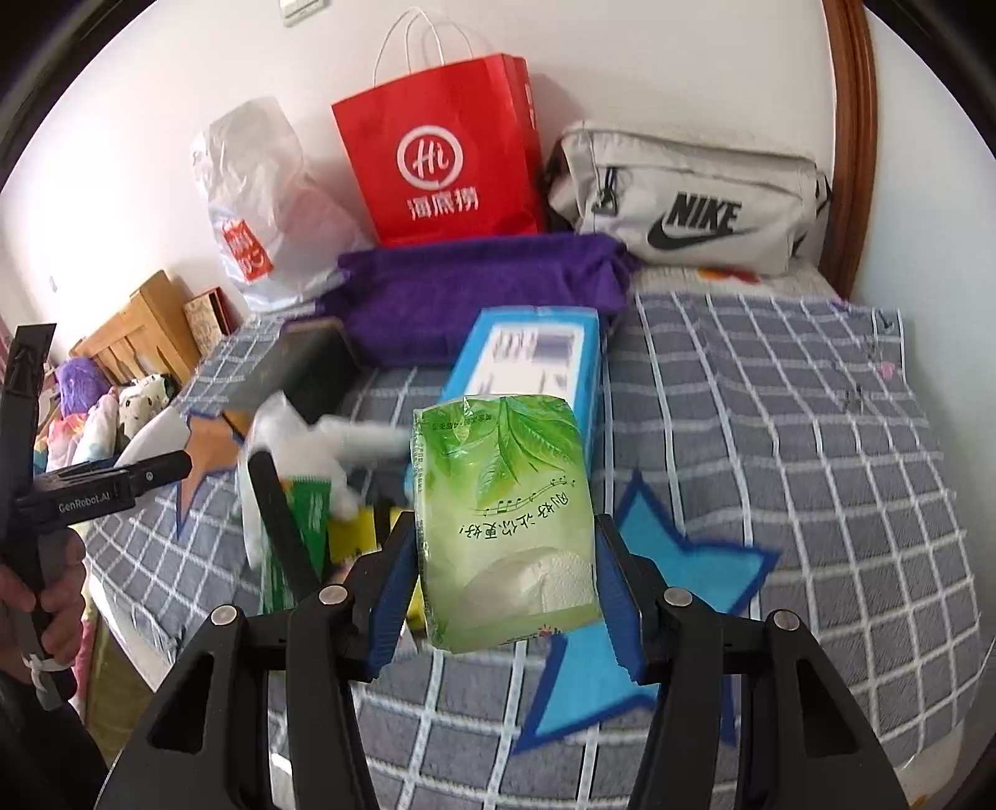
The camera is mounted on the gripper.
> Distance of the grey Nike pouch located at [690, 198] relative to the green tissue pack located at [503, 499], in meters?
approximately 0.413 m
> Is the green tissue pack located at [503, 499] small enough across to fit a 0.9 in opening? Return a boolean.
false
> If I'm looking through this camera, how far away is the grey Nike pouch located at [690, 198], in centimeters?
approximately 34.0 cm
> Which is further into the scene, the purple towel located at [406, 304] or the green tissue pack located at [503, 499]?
the purple towel
